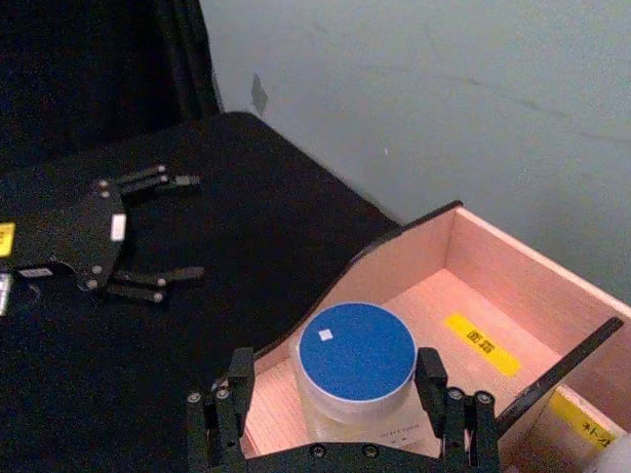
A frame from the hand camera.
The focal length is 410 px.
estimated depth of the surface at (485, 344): 0.245 metres.
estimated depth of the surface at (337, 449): 0.106 metres.
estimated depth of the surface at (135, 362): 0.350 metres.
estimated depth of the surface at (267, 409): 0.223 metres.
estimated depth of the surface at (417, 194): 0.432 metres.
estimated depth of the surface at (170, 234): 0.486 metres.
